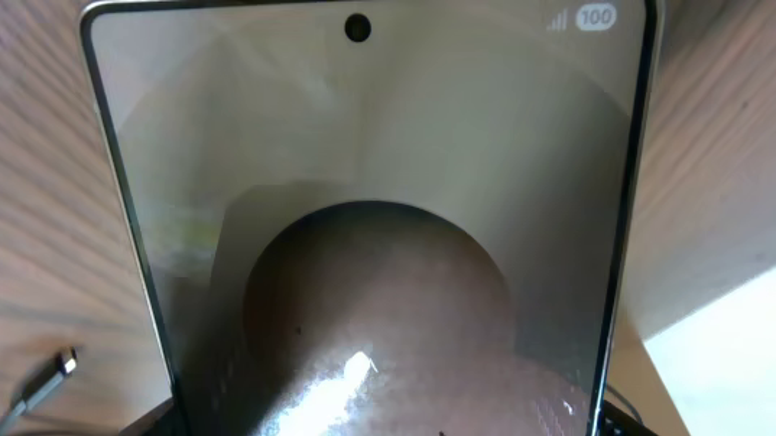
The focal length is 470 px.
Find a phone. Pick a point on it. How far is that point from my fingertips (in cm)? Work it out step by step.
Where the fingertips would meet: pixel (394, 426), depth ≈ 9.5 cm
Phone: pixel (374, 150), depth ≈ 6.8 cm
Ahead = object depth - fingertip depth = 6.8 - 9.5 = -2.7 cm
Right of the fingertips ≈ -0.3 cm
Down from the fingertips ≈ -5.0 cm
Distance = √(ahead² + right² + down²) = √((-2.7)² + (-0.3)² + (-5.0)²) = 5.7 cm
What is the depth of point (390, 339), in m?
0.080
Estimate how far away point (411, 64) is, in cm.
6.4
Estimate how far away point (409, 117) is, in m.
0.066
